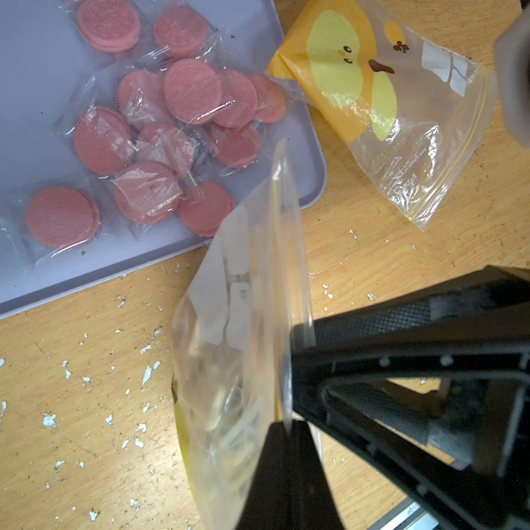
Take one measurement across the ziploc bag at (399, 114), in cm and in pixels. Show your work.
True span ≈ 19.8 cm
Edges: (284, 40), (469, 159)
Apparent span = √((469 - 284)² + (159 - 40)²) = 220 px
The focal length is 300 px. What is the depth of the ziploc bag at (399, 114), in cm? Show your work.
Depth = focal length × true span / apparent span = 300 × 19.8 / 220 = 27.0 cm
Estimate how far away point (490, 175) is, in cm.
36.3
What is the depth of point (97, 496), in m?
0.24
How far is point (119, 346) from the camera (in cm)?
24.2
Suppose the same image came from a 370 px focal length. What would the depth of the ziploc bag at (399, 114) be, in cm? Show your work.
Depth = focal length × true span / apparent span = 370 × 19.8 / 220 = 33.3 cm
